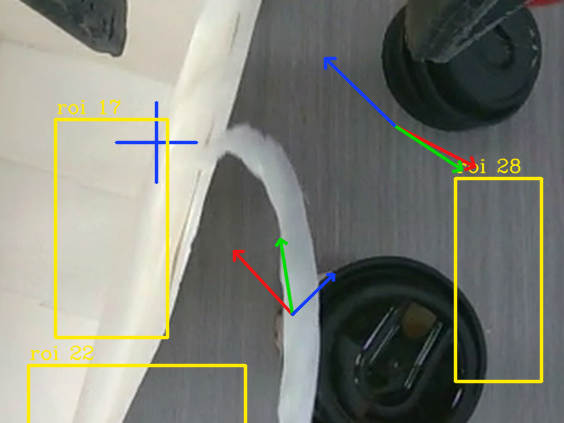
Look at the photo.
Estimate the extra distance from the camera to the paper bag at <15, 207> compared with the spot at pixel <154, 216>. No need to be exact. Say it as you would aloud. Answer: twenty-one centimetres
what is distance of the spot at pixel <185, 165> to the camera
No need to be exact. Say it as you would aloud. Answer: eighteen centimetres
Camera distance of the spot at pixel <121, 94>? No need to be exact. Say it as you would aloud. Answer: forty-one centimetres
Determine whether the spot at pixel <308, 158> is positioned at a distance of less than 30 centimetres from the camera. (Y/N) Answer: N
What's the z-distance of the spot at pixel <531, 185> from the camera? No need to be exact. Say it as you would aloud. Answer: forty-six centimetres
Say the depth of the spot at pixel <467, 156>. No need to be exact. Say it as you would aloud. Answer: forty-five centimetres
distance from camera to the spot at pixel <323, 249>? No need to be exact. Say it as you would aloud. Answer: forty-three centimetres
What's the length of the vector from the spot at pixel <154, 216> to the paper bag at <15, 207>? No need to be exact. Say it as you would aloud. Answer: twenty-four centimetres
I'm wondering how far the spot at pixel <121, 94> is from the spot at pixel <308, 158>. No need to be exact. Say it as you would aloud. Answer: twelve centimetres
